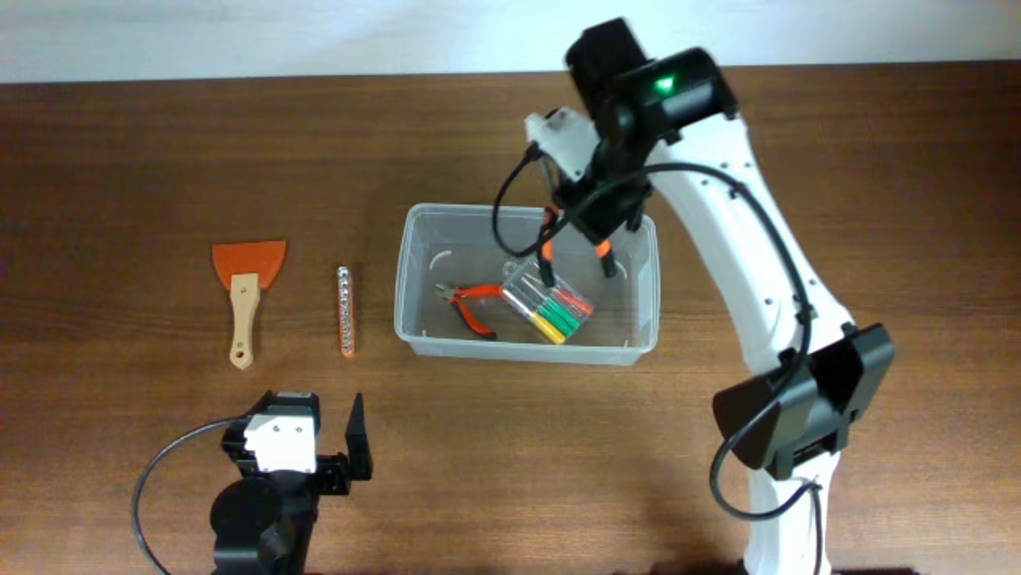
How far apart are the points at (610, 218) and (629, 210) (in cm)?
2.2
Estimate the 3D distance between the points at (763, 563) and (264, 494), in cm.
44.3
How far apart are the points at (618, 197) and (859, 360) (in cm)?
25.1
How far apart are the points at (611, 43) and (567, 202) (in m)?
0.151
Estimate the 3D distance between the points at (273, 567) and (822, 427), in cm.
45.2
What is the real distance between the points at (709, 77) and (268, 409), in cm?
55.6
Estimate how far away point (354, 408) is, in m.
0.762
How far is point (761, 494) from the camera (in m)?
0.604
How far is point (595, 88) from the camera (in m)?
0.616
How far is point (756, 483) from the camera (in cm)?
60.3
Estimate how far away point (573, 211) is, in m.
0.685
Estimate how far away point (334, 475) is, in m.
0.714
